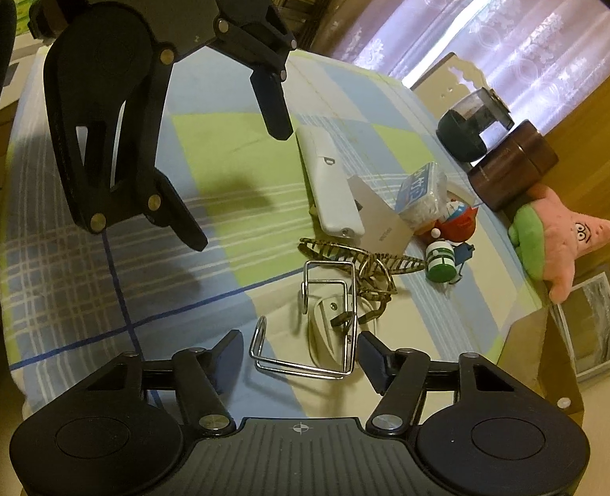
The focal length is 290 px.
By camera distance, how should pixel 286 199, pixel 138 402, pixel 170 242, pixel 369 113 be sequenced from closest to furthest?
pixel 138 402
pixel 170 242
pixel 286 199
pixel 369 113

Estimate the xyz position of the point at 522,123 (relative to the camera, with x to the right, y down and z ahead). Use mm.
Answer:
(420, -248, 421)

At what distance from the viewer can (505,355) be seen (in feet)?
0.89

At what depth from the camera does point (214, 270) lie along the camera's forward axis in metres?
0.17

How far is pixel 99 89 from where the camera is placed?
7.0 cm

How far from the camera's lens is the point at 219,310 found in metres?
0.16

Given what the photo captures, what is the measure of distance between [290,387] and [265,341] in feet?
0.10

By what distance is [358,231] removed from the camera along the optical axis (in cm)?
22.5

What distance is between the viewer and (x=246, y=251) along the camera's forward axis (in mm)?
191

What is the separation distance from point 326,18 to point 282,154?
2.06 m

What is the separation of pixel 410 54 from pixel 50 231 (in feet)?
5.81

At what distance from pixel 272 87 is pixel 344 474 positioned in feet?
0.61

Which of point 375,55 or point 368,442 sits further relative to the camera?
point 375,55

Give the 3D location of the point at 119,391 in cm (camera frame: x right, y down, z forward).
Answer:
(-4.7, 3.5, 5.7)

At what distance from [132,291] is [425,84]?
148.9 centimetres

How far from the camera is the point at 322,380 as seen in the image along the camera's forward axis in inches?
6.57

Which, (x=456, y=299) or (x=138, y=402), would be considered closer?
(x=138, y=402)

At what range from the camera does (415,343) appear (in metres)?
0.22

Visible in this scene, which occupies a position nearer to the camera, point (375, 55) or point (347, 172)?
point (347, 172)

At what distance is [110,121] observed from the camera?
0.08 m

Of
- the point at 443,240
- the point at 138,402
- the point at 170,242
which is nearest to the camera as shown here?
the point at 138,402

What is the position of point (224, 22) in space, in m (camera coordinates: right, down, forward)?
(-0.038, -0.109, 0.107)
